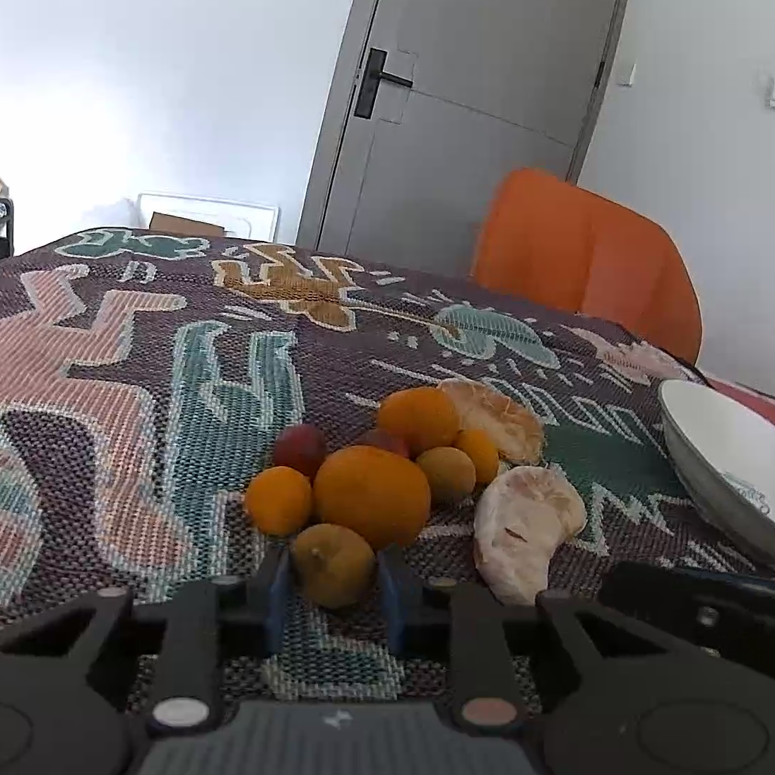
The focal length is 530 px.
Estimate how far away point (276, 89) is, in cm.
134.3
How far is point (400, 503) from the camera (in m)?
0.18
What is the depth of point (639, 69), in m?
1.16
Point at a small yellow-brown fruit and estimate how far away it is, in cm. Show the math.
Position in the image: (332, 563)
Opposite edges: (325, 523), (344, 608)
Size in pixels = sqrt((344 - 325)**2 + (608 - 523)**2) = 87 px
True size ~ 2.6 cm
Depth = focal length * true size / size in pixels = 530 * 2.6 / 87 = 15.8 cm
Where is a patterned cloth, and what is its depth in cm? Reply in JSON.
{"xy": [58, 400], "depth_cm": 21.1}
